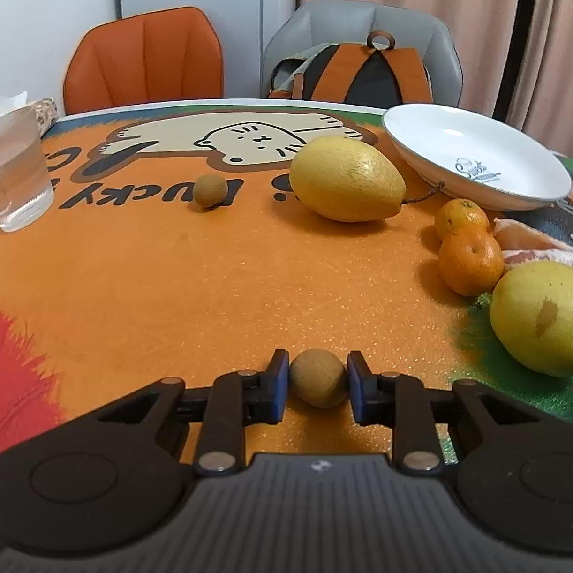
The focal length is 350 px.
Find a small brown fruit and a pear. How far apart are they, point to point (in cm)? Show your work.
Small brown fruit: pixel (209, 188), depth ~ 25.3 cm
Pear: pixel (340, 178), depth ~ 21.9 cm
Gap in the image plane ~ 9.7 cm
Depth gap = 25.3 - 21.9 = 3.4 cm
Straight-line distance = sqrt(gap in the image plane**2 + depth gap**2) = sqrt(9.7**2 + 3.4**2) = 10.3 cm
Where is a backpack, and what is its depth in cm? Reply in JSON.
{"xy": [368, 74], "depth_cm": 64.3}
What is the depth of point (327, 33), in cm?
70.7
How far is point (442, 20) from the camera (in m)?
1.10
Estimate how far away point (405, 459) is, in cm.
6.1
